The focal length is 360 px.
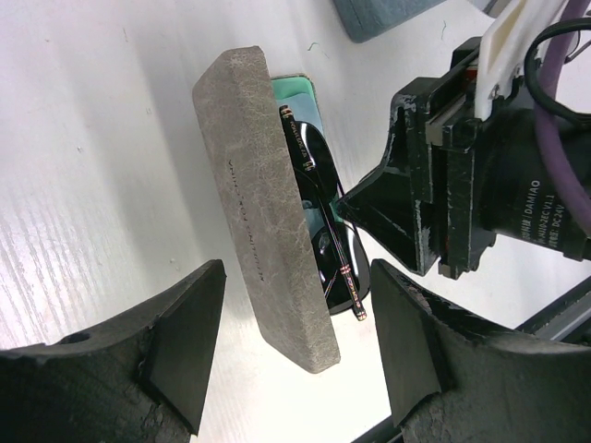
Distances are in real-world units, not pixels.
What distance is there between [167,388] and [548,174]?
0.142 m

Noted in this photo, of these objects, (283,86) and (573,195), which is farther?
(283,86)

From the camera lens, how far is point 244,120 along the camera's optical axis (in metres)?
0.150

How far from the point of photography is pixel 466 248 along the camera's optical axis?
0.523ft

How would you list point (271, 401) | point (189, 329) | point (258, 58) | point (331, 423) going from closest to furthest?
point (189, 329)
point (258, 58)
point (271, 401)
point (331, 423)

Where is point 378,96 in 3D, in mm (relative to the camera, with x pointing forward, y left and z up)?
(285, -61, 99)

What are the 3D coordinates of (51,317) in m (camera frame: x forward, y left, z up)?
(0.194, 0.136, -0.053)

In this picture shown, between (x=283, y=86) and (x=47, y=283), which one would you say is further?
(x=283, y=86)

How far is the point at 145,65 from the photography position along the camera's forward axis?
210 millimetres

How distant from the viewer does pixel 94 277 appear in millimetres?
203

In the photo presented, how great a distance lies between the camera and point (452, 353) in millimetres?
69

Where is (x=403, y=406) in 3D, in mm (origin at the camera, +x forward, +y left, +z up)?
(102, -29, -53)

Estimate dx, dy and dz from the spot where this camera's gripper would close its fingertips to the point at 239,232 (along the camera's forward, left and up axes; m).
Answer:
(0.043, 0.030, 0.013)

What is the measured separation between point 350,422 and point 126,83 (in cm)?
29.3

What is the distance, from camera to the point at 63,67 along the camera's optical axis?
0.192 metres

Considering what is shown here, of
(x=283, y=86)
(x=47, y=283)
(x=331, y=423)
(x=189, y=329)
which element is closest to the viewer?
(x=189, y=329)

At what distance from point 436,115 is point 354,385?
231 millimetres

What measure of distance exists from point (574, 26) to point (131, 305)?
0.799ft

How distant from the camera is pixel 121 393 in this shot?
2.47 inches

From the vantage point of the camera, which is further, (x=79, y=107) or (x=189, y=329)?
(x=79, y=107)

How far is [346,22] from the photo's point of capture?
0.862 ft

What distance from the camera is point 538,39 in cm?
12.7

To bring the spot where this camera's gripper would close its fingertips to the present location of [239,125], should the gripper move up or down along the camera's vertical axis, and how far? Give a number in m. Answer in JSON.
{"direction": "up", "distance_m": 0.060}

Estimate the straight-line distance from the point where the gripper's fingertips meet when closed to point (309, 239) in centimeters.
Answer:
2.3

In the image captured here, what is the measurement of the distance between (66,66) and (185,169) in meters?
0.081

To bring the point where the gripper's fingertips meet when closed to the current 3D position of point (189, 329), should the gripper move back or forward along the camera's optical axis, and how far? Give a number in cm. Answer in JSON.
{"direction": "back", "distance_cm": 4.8}

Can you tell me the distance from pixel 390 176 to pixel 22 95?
0.638ft
